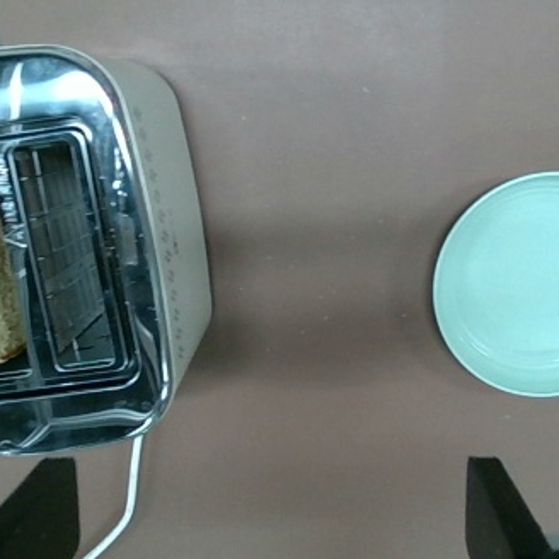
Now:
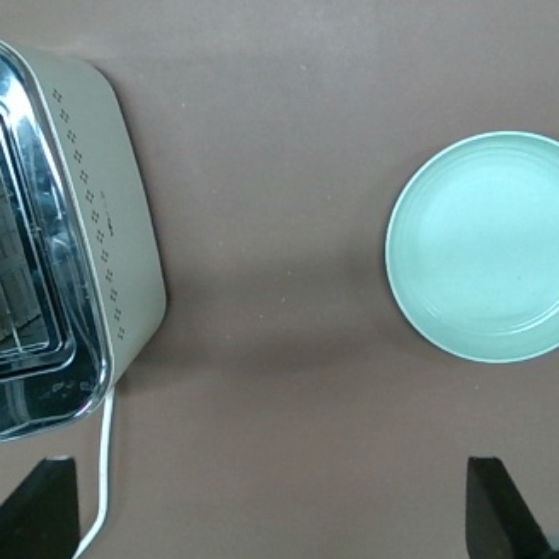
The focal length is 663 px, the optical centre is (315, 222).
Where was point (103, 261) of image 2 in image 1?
[169, 282]
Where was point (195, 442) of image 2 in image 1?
[225, 450]
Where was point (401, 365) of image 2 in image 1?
[436, 390]
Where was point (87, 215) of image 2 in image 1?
[159, 236]
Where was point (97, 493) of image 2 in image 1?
[126, 494]
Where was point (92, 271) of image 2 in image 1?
[162, 294]
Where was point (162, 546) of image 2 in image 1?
[184, 548]
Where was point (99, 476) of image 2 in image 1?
[129, 478]
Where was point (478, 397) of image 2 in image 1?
[508, 427]
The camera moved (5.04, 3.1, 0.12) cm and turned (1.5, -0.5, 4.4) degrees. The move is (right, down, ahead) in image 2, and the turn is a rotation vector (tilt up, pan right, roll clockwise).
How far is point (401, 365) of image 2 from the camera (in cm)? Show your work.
Match in image 1: (436, 390)
Lens distortion: small
With the camera's turn undone = (436, 390) rotated by (-1.5, 0.5, -4.4) degrees = (456, 399)
Parallax in x = 456 - 401 = 55 px
Pixels from centre = 456 - 315 = 141 px
Depth = (focal length * move right - pixels from centre * move ahead) / parallax = (663 * 5.04 - 141 * 0.12) / 55 = (3341.52 - 16.92) / 55 = 3324.6 / 55 = 60.4 cm
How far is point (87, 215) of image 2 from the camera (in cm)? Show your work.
Match in image 1: (159, 236)
Lens distortion: small
With the camera's turn undone = (159, 236) rotated by (-1.5, 0.5, -4.4) degrees = (167, 265)
Parallax in x = 167 - 87 = 80 px
Pixels from centre = 167 - 315 = -148 px
Depth = (focal length * move right - pixels from centre * move ahead) / parallax = (663 * 5.04 - (-148) * 0.12) / 80 = (3341.52 - (-17.76)) / 80 = 3359.28 / 80 = 42.0 cm
